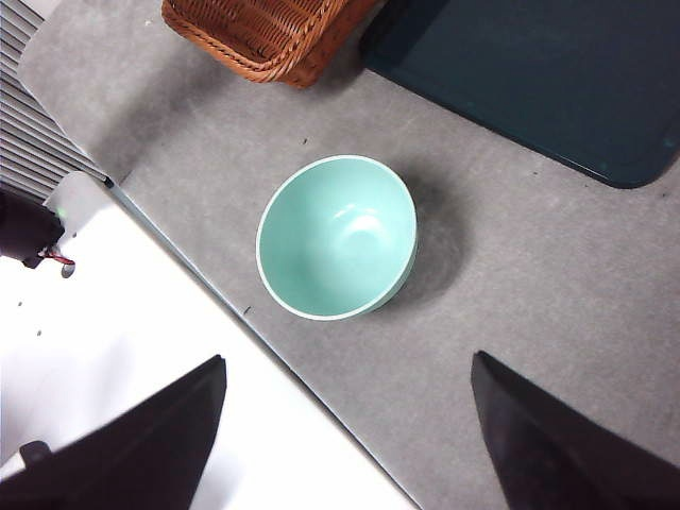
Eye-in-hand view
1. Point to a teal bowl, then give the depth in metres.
(337, 237), 0.38 metres
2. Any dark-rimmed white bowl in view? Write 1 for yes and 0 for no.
0
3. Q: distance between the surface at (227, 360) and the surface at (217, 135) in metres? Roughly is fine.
about 0.22 metres
